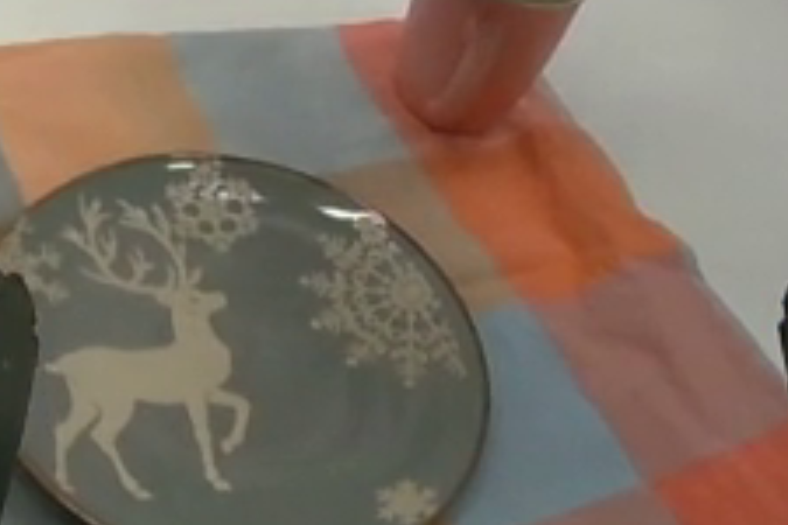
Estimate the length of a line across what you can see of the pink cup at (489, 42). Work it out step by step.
Actual size ≈ 7.3 cm
Opposite edges: (409, 18), (546, 59)
Size in pixels = √((546 − 409)² + (59 − 18)²) = 143 px
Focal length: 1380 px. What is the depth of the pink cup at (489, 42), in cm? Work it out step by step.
Distance = focal length × actual size / size in pixels = 1380 × 7.3 / 143 = 70.4 cm
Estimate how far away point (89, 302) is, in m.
0.559
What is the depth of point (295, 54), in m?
0.731
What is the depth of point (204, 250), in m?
0.603
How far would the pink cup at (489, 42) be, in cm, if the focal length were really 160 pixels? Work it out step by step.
Distance = focal length × actual size / size in pixels = 160 × 7.3 / 143 = 8.2 cm
